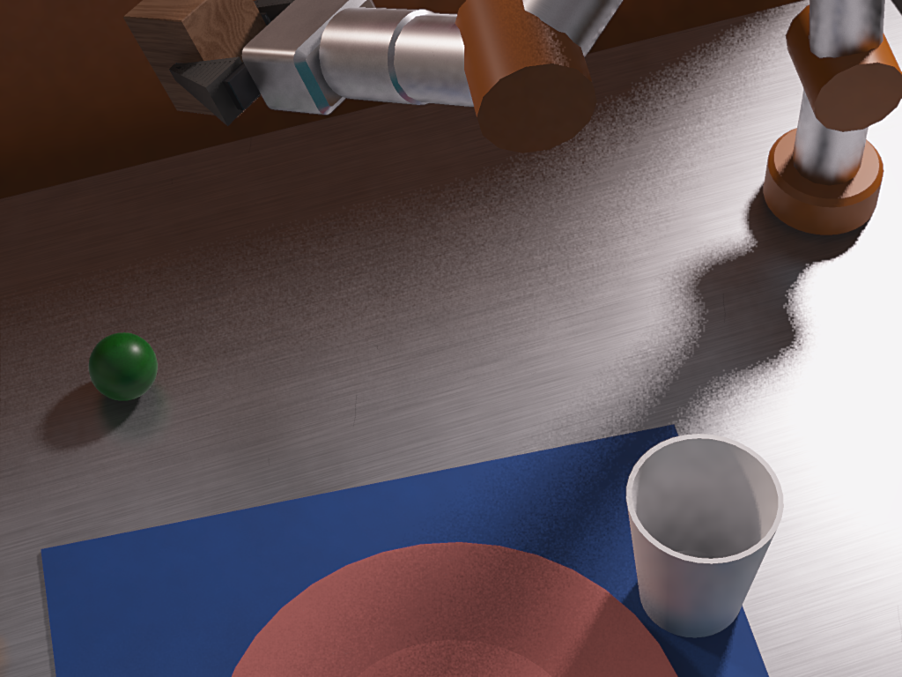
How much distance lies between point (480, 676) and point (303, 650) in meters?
0.101

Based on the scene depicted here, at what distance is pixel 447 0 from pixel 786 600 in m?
0.516

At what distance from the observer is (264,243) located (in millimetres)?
1351

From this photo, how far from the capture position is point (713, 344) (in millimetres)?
1290

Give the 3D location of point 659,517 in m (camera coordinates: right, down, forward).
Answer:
(0.120, 0.103, 1.154)

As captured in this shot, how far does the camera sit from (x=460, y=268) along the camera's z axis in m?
1.334

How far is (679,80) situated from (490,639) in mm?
486

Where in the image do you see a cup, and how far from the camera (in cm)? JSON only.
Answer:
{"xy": [700, 519], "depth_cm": 116.5}

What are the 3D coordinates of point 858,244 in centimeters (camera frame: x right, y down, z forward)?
(27.3, -6.3, 134.2)

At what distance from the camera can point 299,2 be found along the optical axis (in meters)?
1.106

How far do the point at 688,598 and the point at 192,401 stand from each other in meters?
0.351

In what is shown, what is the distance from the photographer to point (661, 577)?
110.1 centimetres

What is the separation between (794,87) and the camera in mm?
1438

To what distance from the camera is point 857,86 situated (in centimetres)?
124.7

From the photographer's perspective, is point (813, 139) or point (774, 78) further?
point (774, 78)

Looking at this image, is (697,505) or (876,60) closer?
(697,505)

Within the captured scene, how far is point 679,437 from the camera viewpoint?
3.672 ft

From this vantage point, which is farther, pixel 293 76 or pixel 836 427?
pixel 836 427
